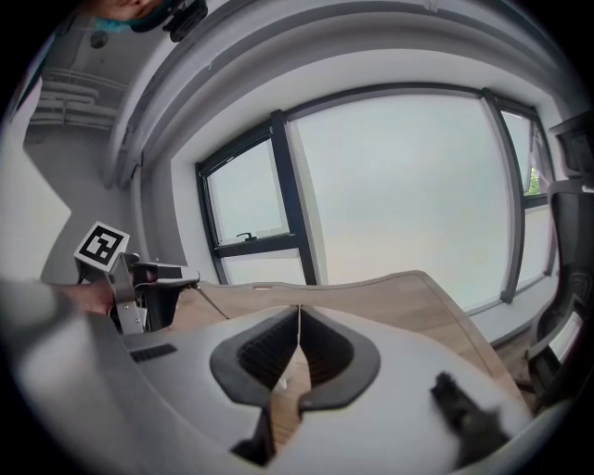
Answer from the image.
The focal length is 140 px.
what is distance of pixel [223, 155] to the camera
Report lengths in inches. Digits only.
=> 39.4
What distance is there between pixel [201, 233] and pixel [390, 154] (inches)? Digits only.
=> 61.6
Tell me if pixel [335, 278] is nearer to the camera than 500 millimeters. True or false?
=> False
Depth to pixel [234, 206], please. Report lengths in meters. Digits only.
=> 1.115
